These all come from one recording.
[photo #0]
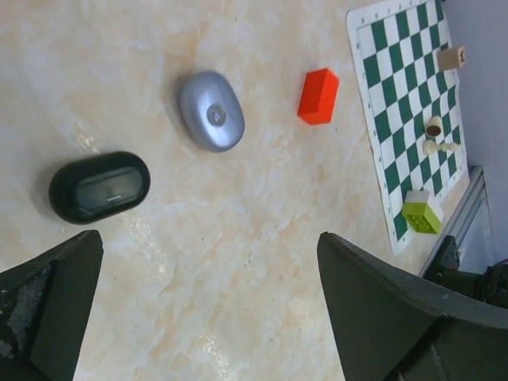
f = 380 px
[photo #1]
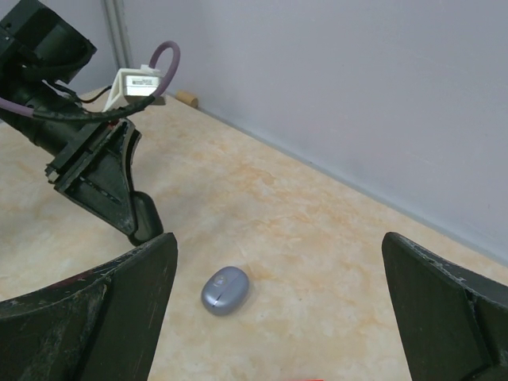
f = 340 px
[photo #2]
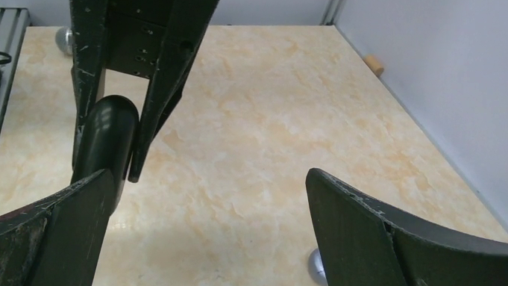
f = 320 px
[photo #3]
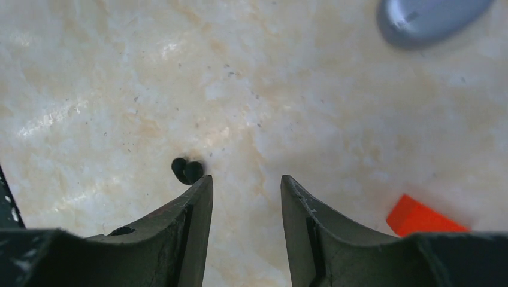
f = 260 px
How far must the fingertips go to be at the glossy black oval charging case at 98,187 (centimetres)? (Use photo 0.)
11

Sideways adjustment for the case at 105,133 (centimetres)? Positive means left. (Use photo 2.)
+5

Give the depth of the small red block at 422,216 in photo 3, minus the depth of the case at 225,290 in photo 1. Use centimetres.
-25

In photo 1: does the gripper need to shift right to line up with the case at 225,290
no

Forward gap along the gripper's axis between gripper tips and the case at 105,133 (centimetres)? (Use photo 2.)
2

